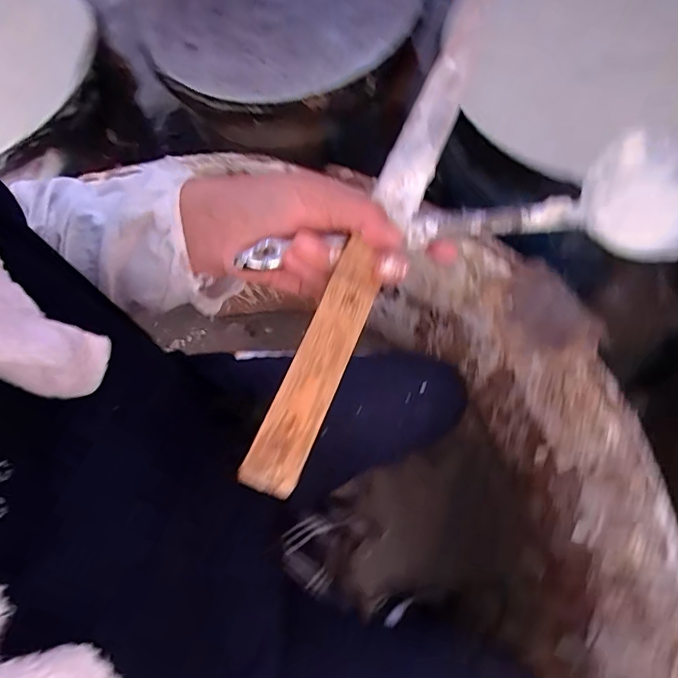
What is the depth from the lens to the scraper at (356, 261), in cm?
30.7
